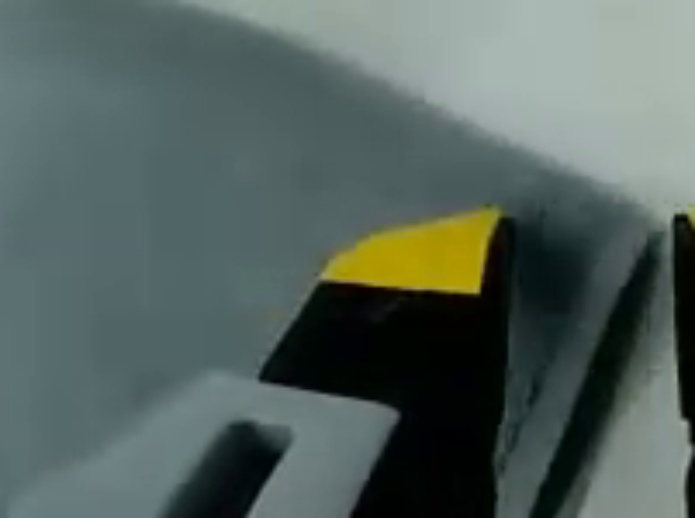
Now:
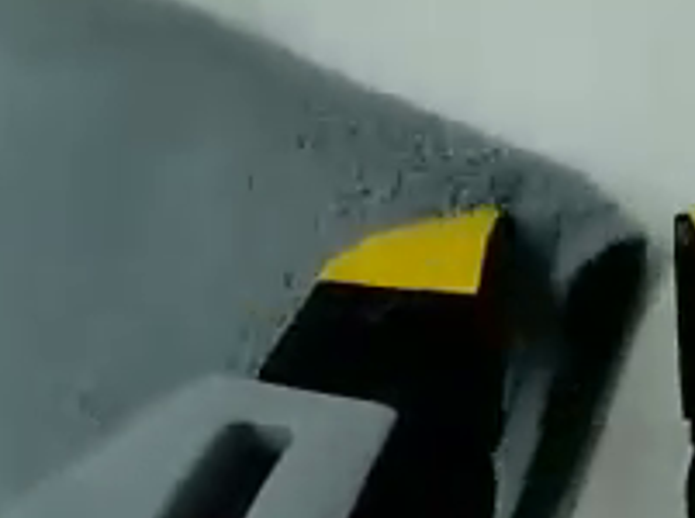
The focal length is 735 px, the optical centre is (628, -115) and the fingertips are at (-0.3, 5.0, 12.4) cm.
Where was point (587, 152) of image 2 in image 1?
[590, 155]
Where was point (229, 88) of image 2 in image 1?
[262, 96]
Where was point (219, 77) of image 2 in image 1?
[253, 87]
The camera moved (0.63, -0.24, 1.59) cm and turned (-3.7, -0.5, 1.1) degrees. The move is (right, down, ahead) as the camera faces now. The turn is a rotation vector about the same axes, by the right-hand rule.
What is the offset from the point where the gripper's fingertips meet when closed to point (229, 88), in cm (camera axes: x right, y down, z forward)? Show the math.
In image 1: (262, 96)
Lens distortion: too large to triangulate
Depth ≈ 14.2 cm
Right of the camera ≈ -8.9 cm
Down from the camera ≈ 4.5 cm
Offset = (right, down, depth) - fingertips = (-8.9, 4.5, 14.2) - (-0.3, 5.0, 12.4) = (-8.6, -0.5, 1.8) cm
Would the fingertips close on that exact spot? no
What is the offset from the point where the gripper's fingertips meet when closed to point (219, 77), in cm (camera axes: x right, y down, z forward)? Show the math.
In image 1: (253, 87)
Lens distortion: too large to triangulate
Depth ≈ 14.3 cm
Right of the camera ≈ -9.2 cm
Down from the camera ≈ 4.3 cm
Offset = (right, down, depth) - fingertips = (-9.2, 4.3, 14.3) - (-0.3, 5.0, 12.4) = (-8.9, -0.7, 1.9) cm
Would the fingertips close on that exact spot? no
